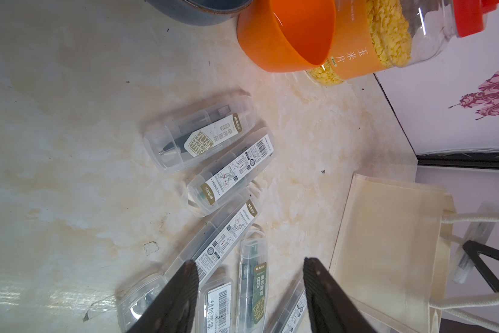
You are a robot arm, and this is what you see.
Between the orange cup and the canvas bag at x=390, y=263, which object is the farther one from the gripper's fingertips?
The canvas bag

Getting the blue bowl at x=184, y=8 to the canvas bag at x=390, y=263 means moving it which way on screen, right or left?
Right

For reaching the blue bowl at x=184, y=8, does the canvas bag at x=390, y=263 go up or down in the picture?
Up

Suppose the orange cup doesn't move. Would the blue bowl at x=184, y=8 have to travel farther from the camera or closer to the camera to reach it?
Farther

